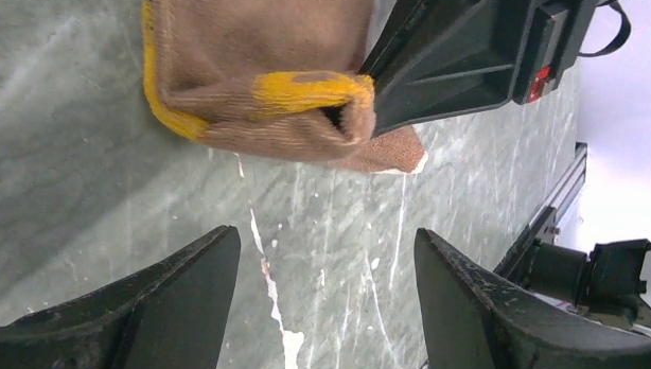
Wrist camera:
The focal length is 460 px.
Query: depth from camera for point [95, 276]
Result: 16.5 cm
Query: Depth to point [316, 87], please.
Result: 15.3 cm
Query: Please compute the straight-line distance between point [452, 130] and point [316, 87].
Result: 22.7 cm
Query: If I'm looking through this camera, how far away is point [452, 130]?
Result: 35.5 cm
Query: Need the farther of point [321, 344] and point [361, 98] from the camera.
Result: point [321, 344]
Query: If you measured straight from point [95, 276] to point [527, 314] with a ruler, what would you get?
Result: 14.6 cm
